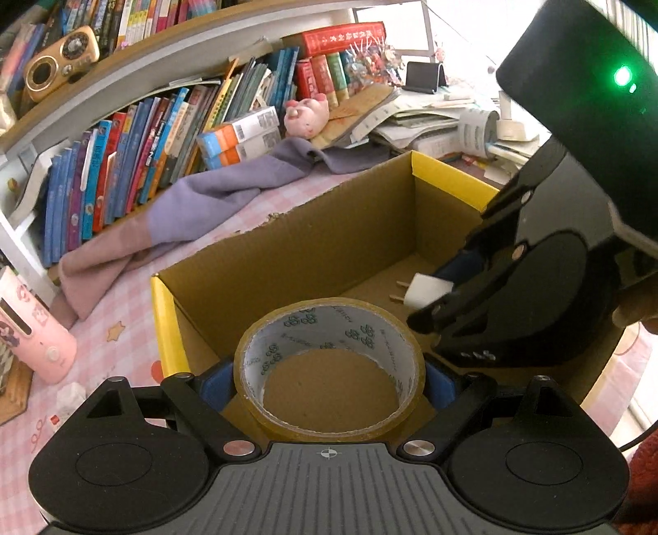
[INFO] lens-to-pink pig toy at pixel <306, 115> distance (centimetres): 48.1
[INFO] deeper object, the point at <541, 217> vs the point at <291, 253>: point at <291, 253>
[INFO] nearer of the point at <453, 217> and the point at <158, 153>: point at <453, 217>
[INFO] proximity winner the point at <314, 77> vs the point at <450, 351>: point at <450, 351>
